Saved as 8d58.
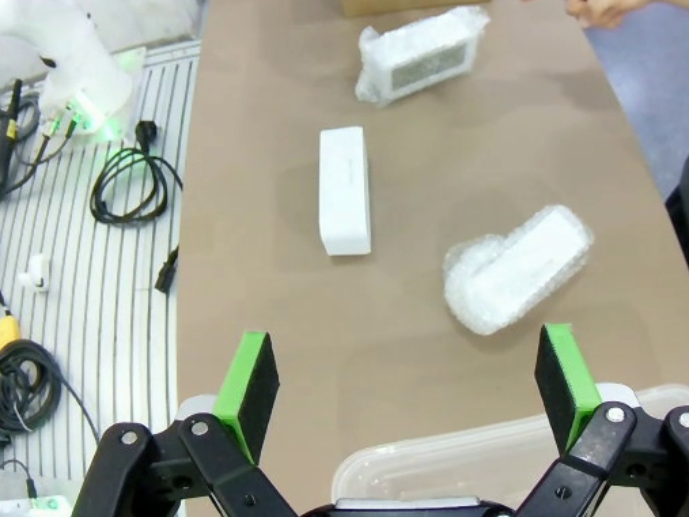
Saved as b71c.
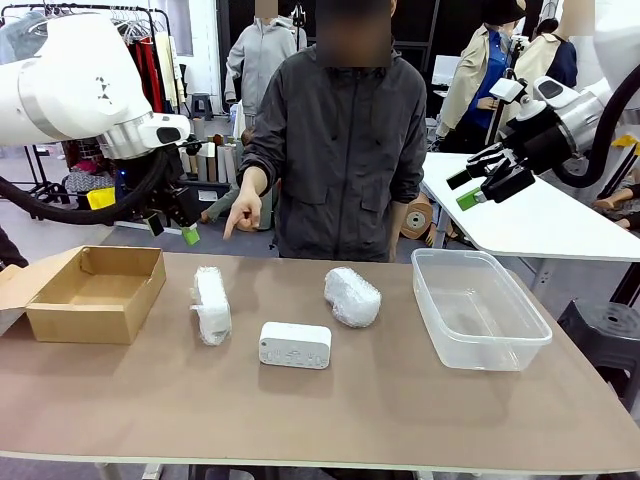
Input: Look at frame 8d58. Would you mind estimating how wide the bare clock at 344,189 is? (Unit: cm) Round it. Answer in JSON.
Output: {"estimate_cm": 5}
